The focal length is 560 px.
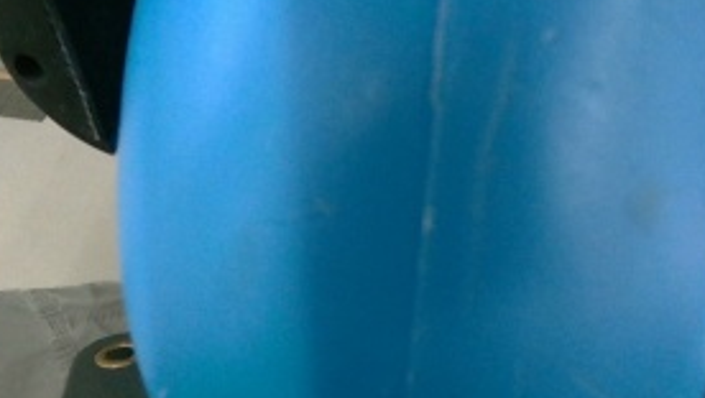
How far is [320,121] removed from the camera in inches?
1.96

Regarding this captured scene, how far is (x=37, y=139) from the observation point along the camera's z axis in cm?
127.1

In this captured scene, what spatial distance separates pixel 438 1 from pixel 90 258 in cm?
117.4

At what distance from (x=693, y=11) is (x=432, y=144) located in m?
0.026

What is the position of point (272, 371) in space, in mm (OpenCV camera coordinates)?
(-8, 17, 55)

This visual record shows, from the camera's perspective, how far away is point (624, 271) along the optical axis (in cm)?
5.2

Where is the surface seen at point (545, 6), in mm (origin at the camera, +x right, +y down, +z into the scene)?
(16, -16, 48)

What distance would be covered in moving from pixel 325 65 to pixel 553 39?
0.064 feet

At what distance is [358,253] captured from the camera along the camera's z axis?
5.1 cm

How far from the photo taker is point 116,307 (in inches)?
17.63

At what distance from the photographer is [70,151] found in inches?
49.40

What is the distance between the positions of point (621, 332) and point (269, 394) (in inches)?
1.40

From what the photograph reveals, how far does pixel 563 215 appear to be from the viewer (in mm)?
51

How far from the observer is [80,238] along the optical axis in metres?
1.116

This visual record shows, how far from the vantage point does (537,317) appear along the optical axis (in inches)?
2.08

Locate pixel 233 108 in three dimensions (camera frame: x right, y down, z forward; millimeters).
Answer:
(-11, -8, 52)

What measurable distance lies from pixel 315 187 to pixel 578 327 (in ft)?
0.094

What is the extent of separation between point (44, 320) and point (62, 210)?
819 mm
